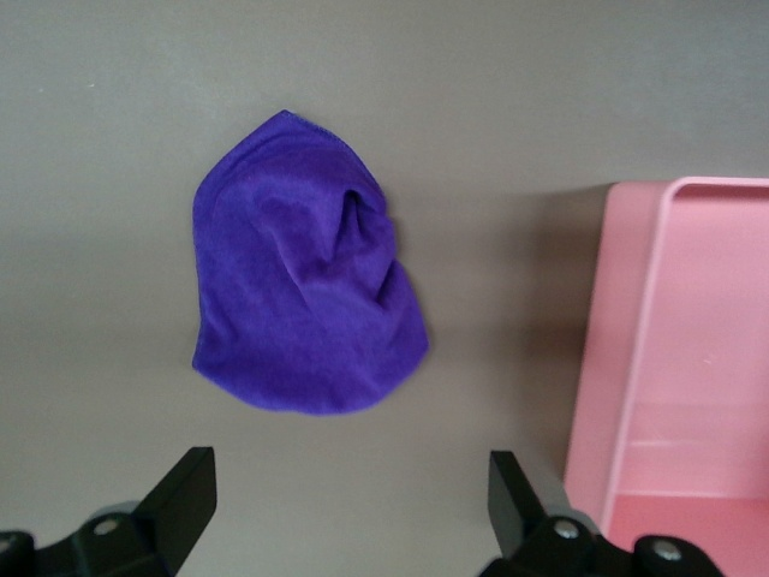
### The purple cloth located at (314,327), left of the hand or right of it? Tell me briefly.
Should be left.

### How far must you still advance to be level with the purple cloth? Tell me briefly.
Around 0.254 m forward.

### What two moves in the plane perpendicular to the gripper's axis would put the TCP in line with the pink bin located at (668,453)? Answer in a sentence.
You'd move 0.283 m right and 0.128 m down.

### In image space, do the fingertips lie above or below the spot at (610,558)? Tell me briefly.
The fingertips appear above the spot at (610,558) in the photo.

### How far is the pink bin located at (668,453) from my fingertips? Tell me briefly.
Around 0.407 m, I'd say.

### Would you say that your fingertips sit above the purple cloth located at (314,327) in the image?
No.

